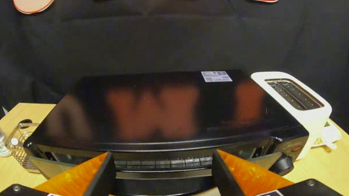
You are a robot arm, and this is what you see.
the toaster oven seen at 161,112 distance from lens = 21.5 cm
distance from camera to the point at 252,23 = 55.9 cm
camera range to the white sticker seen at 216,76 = 30.6 cm
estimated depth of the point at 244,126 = 19.1 cm
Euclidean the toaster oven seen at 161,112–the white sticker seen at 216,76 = 13.7 cm
